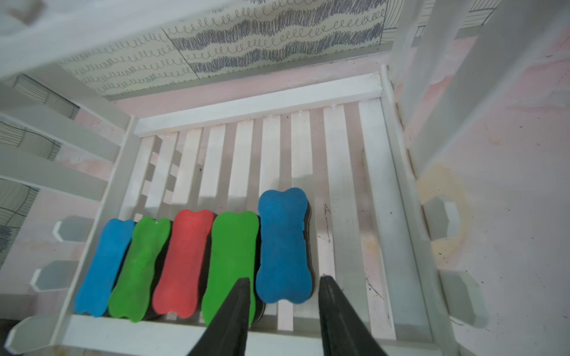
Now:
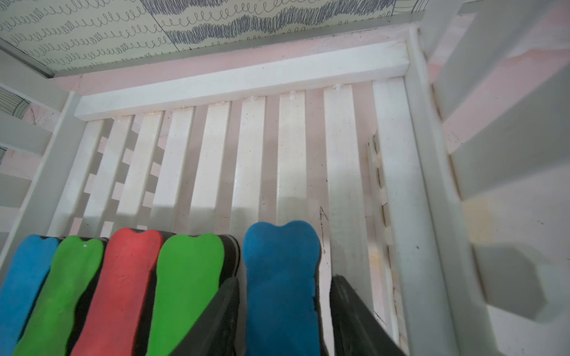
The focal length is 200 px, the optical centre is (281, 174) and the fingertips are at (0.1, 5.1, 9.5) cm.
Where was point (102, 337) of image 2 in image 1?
[176, 280]
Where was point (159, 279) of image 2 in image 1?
[213, 242]
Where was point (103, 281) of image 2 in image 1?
[173, 245]
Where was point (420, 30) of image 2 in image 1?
[388, 66]
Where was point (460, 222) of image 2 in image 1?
[414, 191]
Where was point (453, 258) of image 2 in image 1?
[411, 215]
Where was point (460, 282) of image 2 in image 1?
[415, 229]
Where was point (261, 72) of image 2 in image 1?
[278, 97]
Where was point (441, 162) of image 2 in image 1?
[402, 154]
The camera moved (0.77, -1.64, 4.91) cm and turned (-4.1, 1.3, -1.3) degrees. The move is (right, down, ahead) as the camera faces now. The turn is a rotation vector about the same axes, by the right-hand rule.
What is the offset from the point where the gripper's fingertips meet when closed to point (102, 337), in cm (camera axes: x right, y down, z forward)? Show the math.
Match in image 1: (176, 280)
Lens distortion: small
With the camera's turn undone = (176, 280) rotated by (4.1, -1.3, 1.3) degrees = (172, 261)
Disparity in y = 261 - 337 = -76 px
Pixels from centre = 261 - 174 = 87 px
Depth = (focal length × move down - pixels from centre × move ahead) / disparity = (200 × (-1.64) - 87 × 4.91) / (-76) = (-328 - 427.17) / (-76) = -755.17 / (-76) = 9.9 cm
Right of the camera ≈ -8.9 cm
Down from the camera ≈ 7.6 cm
Offset = (right, down, depth) - fingertips = (-8.9, 7.6, 9.9) - (0.1, 5.1, 9.5) = (-9.0, 2.5, 0.4) cm
Would closing now pinch that exact spot? no
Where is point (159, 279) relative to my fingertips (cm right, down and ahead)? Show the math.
Match in image 1: (213, 242)
Lens distortion: small
With the camera's turn undone = (213, 242) rotated by (4.1, -1.3, 1.3) degrees = (208, 225)
Disparity in y = 225 - 279 = -54 px
Pixels from centre = 225 - 174 = 51 px
Depth = (focal length × move down - pixels from centre × move ahead) / disparity = (200 × (-1.64) - 51 × 4.91) / (-54) = (-328 - 250.41) / (-54) = -578.41 / (-54) = 10.7 cm
Right of the camera ≈ -6.6 cm
Down from the camera ≈ 5.3 cm
Offset = (right, down, depth) - fingertips = (-6.6, 5.3, 10.7) - (0.1, 5.1, 9.5) = (-6.7, 0.2, 1.2) cm
Would closing now pinch that exact spot? no
